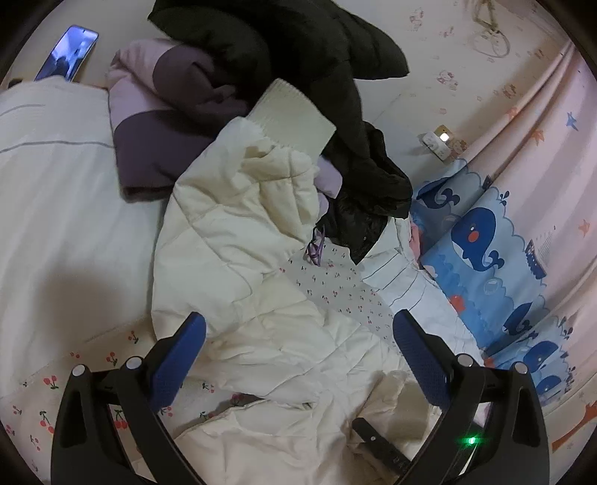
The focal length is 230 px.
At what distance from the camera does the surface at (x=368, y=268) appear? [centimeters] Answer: 63.7
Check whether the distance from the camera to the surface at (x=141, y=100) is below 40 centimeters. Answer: yes
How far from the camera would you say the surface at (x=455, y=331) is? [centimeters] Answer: 65.1
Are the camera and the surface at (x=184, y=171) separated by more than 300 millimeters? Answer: no
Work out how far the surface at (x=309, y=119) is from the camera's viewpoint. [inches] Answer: 7.4
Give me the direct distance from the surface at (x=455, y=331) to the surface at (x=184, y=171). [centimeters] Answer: 89.3
